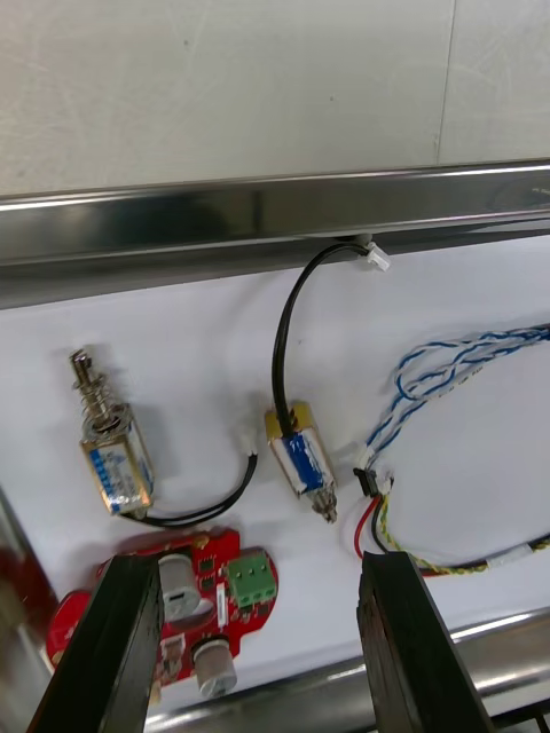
Question: Tell me how far into the scene the surface at [331, 209] sits, measured from the camera. Reply in plain English.
Answer: Judging by eye, the surface at [331, 209] is 9.8 cm from the camera.

Question: From where this photo was taken, how far away is the surface at [367, 30]? Reply in plain English.
Answer: In this image, the depth of the surface at [367, 30] is roughly 10.9 cm.

Question: What's the depth to the surface at [196, 199]? Reply in plain English.
Answer: From where the picture was taken, the surface at [196, 199] is about 9.2 cm away.

Question: What's the camera depth reading for the surface at [508, 613]? Reply in plain English.
Answer: Measured from the camera, the surface at [508, 613] is 25.0 cm away.

